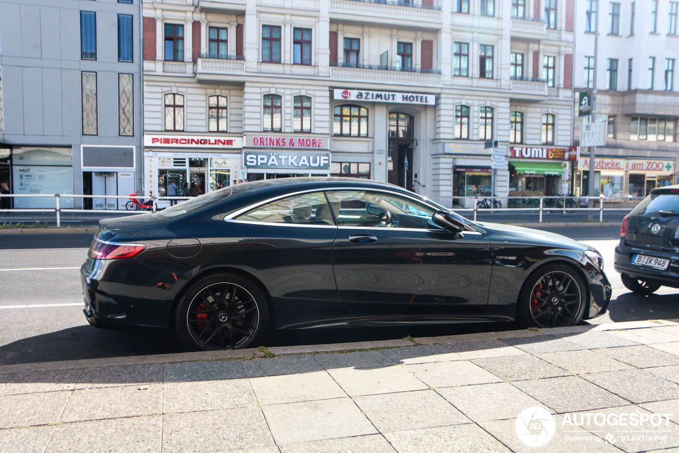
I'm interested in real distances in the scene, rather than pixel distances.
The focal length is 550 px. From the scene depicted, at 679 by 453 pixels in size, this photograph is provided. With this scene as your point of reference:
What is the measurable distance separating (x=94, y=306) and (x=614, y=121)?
42.5 m

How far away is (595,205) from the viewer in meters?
35.2

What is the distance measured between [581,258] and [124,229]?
13.6ft

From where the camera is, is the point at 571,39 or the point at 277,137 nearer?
the point at 277,137

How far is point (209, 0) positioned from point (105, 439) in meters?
31.0

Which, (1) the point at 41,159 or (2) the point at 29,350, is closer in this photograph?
(2) the point at 29,350

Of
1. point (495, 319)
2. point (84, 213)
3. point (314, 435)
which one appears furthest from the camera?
point (84, 213)

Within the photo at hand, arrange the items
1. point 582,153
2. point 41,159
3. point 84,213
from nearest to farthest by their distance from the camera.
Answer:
point 84,213, point 41,159, point 582,153

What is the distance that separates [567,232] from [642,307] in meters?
12.1

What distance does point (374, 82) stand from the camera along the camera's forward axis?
107ft

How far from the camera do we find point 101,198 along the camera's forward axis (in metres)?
29.2

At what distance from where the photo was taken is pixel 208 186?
31359 millimetres

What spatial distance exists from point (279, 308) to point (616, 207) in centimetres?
3736

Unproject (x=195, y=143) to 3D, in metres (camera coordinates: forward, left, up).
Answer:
(31.09, 8.20, 4.71)

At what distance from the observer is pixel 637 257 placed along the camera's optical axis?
7.03 metres

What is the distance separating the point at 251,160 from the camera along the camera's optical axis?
3094cm

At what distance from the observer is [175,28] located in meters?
31.2

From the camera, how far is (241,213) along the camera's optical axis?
453 centimetres

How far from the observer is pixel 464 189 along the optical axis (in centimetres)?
3497

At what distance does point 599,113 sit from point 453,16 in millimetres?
13495

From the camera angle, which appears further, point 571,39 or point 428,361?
point 571,39

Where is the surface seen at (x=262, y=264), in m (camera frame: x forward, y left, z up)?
(4.36, 0.62, -0.30)

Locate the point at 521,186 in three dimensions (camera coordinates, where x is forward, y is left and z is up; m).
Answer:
(37.38, -12.47, 2.76)
